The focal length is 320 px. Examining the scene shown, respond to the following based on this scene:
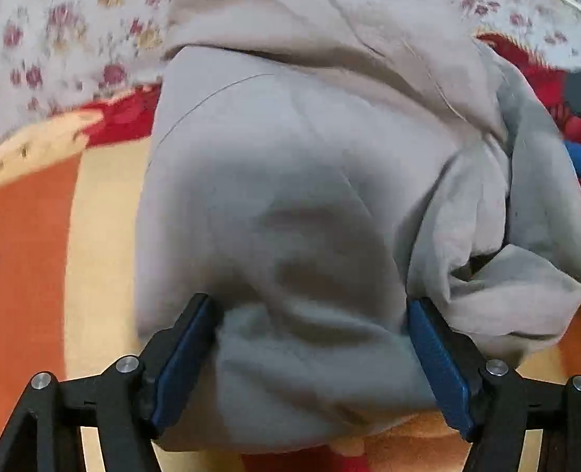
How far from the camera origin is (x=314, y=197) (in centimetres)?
10.0

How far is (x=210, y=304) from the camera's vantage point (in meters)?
0.103

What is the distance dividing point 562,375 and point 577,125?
239 millimetres

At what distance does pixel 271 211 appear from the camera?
0.099m

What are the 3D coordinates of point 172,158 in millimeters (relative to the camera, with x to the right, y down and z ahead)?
(-43, -27, 109)

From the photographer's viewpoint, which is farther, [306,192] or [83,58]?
[83,58]

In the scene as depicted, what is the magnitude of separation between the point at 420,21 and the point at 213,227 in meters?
0.125

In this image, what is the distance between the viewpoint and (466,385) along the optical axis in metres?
0.064

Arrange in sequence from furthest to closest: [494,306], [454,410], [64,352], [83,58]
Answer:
[83,58] → [64,352] → [494,306] → [454,410]

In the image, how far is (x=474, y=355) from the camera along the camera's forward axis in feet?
0.239

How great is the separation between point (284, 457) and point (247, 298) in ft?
0.243

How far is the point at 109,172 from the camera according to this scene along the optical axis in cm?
20.7

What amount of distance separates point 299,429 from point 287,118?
0.339 feet

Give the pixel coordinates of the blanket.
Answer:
(27, 247)

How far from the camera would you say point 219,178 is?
0.340ft

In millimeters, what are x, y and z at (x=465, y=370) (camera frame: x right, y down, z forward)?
(43, 34, 68)

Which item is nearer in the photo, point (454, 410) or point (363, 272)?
point (454, 410)

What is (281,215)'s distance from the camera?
9.9 cm
